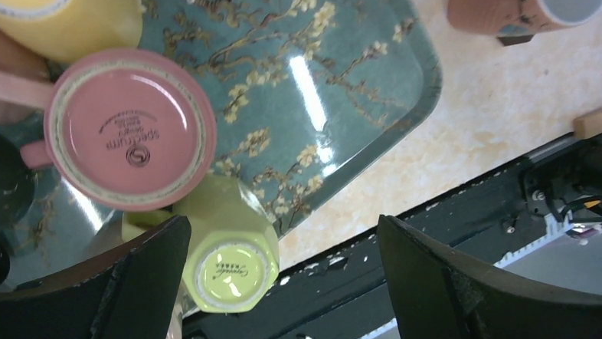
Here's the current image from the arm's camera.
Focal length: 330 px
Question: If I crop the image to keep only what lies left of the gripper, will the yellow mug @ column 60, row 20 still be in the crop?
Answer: yes

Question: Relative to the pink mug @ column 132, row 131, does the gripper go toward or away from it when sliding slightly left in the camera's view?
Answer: toward

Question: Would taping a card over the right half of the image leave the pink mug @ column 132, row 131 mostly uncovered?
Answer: yes

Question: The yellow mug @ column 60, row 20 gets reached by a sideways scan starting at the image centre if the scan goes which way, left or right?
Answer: left

